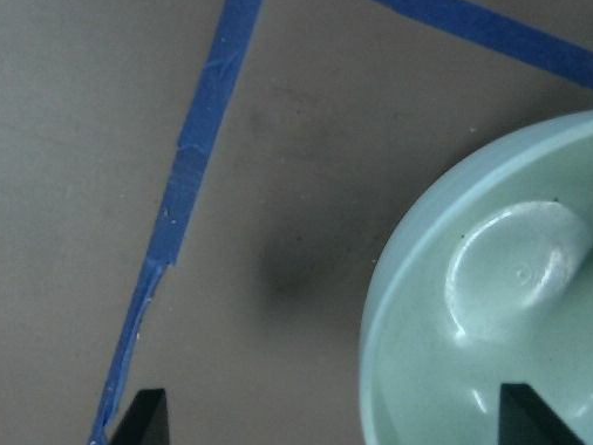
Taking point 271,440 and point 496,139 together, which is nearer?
point 496,139

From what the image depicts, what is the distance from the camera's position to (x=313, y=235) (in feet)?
0.593

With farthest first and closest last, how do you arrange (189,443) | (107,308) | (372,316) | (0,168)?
1. (189,443)
2. (107,308)
3. (0,168)
4. (372,316)

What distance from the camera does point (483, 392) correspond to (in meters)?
0.196

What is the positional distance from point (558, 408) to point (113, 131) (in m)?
0.178

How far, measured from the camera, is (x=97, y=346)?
0.189 m

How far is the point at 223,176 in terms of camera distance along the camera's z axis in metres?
0.170

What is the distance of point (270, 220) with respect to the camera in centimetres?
17.7

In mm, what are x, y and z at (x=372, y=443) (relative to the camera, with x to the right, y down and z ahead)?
(20, 58, 147)

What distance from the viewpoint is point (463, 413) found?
0.190 m

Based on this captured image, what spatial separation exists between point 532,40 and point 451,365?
4.33 inches

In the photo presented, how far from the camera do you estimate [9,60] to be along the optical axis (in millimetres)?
152

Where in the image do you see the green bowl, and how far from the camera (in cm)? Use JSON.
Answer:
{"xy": [522, 307], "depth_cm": 19.1}

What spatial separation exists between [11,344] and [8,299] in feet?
0.058

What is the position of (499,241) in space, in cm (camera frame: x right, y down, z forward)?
(6.7, 0.6, 18.1)

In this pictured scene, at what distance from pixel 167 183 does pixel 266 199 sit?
3.2 centimetres

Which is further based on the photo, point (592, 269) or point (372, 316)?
point (592, 269)

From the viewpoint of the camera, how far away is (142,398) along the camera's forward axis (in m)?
0.139
